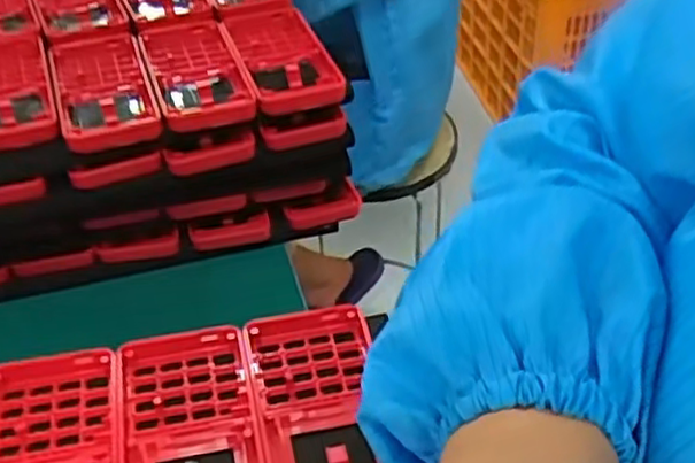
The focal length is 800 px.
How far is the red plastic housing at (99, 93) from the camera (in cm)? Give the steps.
Endpoints: (95, 37), (116, 150)
Real span ≈ 7.9 cm
Apparent span = sqrt((116 - 95)^2 + (150 - 37)^2) = 115 px
Depth = focal length * real span / apparent span = 800 * 7.9 / 115 = 55.0 cm
